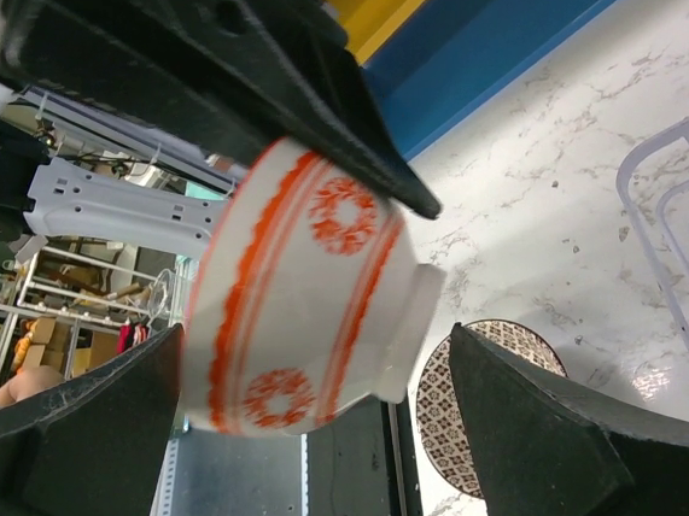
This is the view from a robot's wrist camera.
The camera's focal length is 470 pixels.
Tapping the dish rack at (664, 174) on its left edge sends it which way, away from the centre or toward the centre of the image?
away from the centre

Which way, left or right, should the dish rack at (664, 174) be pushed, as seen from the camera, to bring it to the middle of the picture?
left

